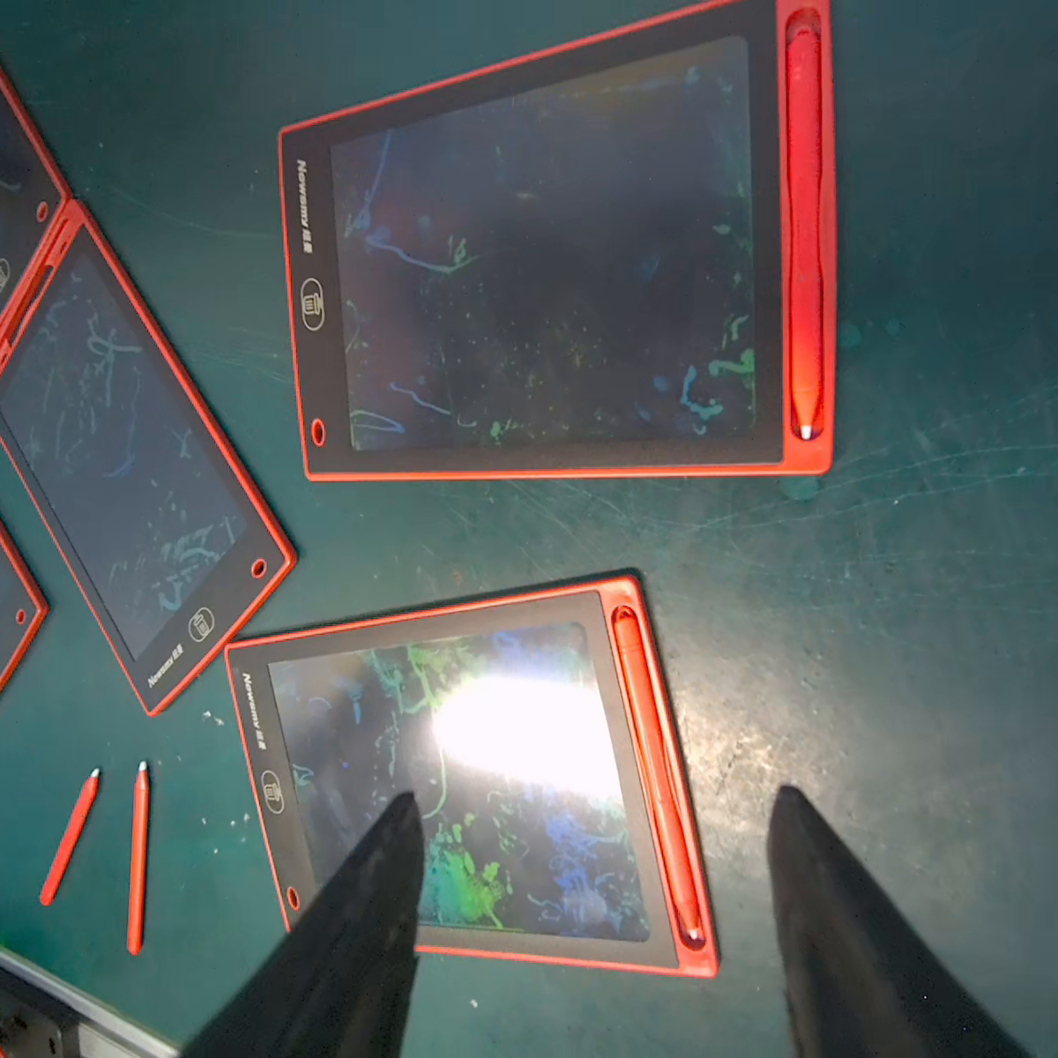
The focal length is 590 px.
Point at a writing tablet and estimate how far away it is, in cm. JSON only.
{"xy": [496, 707], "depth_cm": 24.9}
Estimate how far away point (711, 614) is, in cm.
21.4
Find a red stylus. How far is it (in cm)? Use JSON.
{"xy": [144, 791], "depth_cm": 33.7}
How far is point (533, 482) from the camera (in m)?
0.234
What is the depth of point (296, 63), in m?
0.256
